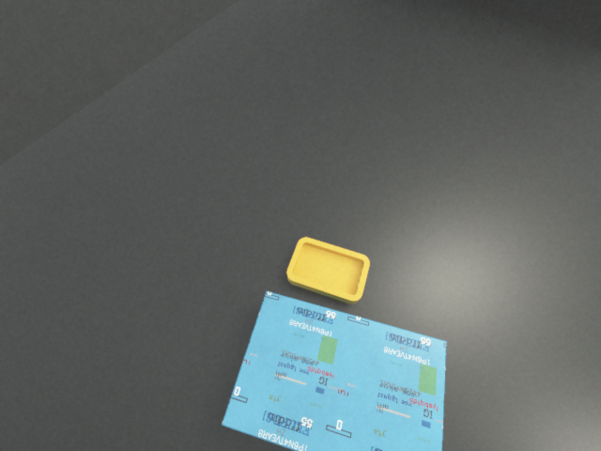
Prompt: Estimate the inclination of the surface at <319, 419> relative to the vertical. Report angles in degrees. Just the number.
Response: 90

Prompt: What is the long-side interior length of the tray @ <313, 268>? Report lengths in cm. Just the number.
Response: 6.6

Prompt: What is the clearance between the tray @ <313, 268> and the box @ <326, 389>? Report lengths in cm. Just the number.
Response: 1.7

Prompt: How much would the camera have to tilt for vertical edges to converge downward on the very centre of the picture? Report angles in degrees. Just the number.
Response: 28

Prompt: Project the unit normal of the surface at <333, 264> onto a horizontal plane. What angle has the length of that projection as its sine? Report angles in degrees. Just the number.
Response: 0

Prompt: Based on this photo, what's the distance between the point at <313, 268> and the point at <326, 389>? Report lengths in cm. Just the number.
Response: 11.2

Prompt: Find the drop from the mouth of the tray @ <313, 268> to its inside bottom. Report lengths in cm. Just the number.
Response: 0.8

